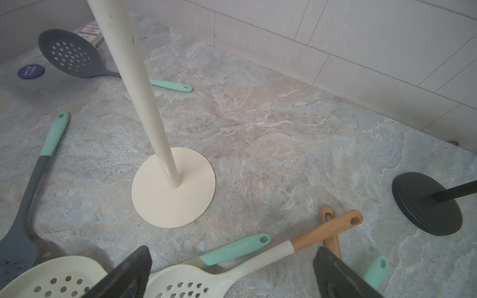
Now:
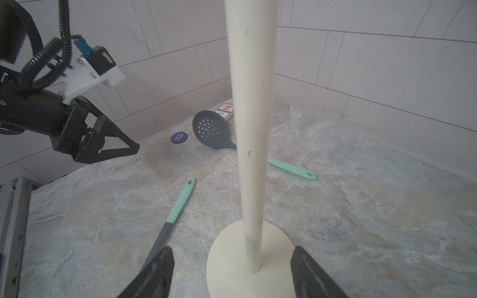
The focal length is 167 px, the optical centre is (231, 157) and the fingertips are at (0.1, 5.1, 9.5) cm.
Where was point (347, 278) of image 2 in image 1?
[211, 149]
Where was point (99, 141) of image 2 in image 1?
out of view
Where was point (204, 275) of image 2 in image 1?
[99, 183]
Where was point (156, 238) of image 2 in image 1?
[32, 174]
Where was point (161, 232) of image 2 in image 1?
[36, 166]
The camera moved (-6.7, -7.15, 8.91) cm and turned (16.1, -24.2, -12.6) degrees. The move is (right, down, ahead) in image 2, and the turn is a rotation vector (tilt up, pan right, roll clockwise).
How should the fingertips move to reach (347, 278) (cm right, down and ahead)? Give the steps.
Match in image 1: (211, 149)
Lens distortion: small, but non-square pixels can throw off triangulation
Estimated depth ≈ 23.4 cm
Right of the camera ≈ 16.4 cm
Down from the camera ≈ 15.8 cm
Offset = (right, down, depth) − fingertips = (16.4, 15.8, 23.4) − (0.1, 5.1, 9.5) = (16.3, 10.7, 13.9) cm
If I closed now, would that point be between the fingertips? no
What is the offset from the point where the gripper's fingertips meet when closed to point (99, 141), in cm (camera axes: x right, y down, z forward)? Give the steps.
Match in image 1: out of view, so can't triangulate
Estimated depth ≈ 25.7 cm
Right of the camera = (x − centre x) × depth ÷ focal length = (99 − 231) × 25.7 ÷ 167 = -20.3 cm
Down from the camera = (y − centre y) × depth ÷ focal length = (141 − 157) × 25.7 ÷ 167 = -2.5 cm
Offset = (right, down, depth) − fingertips = (-20.3, -2.5, 25.7) − (0.1, 5.1, 9.5) = (-20.4, -7.6, 16.2) cm
If I closed now, would that point be between the fingertips? no
